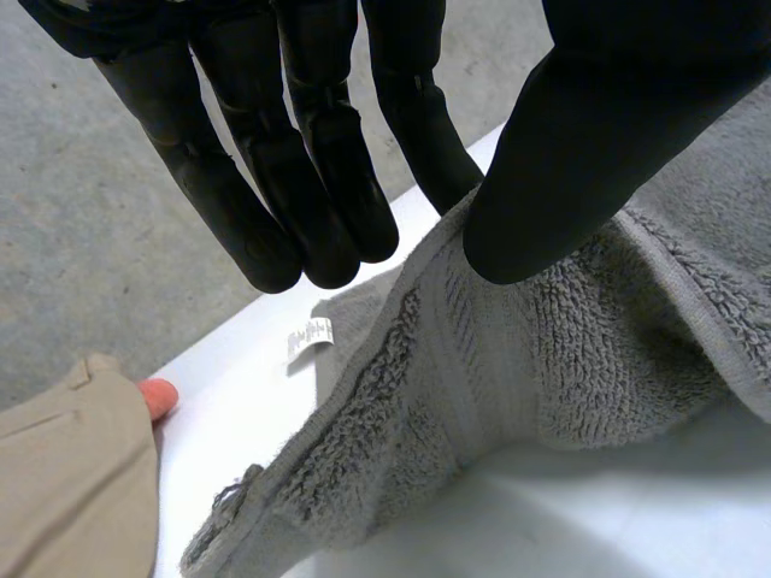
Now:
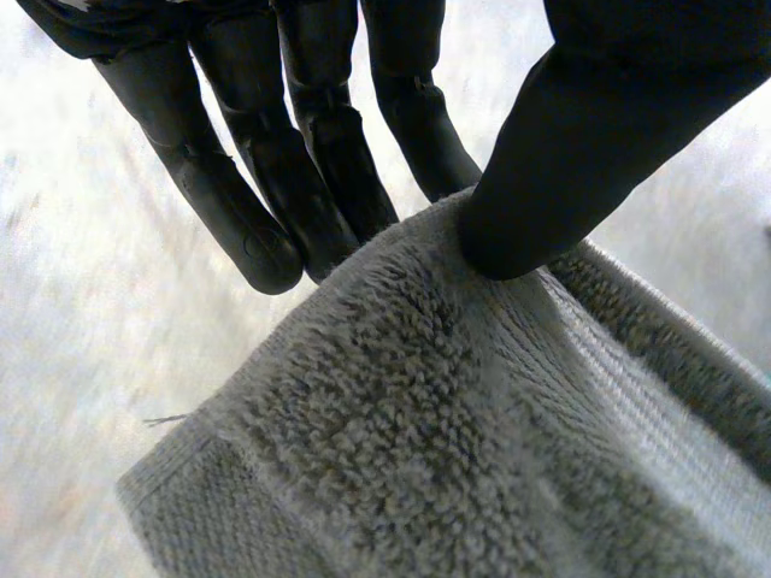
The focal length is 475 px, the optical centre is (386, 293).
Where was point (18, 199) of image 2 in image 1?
out of view
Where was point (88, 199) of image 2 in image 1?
out of view
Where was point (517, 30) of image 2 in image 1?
out of view
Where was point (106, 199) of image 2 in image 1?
out of view
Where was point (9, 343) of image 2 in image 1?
out of view
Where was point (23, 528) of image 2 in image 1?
out of view
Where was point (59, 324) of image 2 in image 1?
out of view
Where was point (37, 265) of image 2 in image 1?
out of view
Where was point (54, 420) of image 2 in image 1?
out of view
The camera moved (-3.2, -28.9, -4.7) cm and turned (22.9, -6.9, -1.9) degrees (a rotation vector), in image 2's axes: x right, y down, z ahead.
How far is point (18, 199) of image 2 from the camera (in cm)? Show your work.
Match in image 1: out of view, so can't triangulate
Depth by eye ≈ 57.4 cm
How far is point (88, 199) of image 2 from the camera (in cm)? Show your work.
Match in image 1: out of view, so can't triangulate
Depth by eye ≈ 60.7 cm
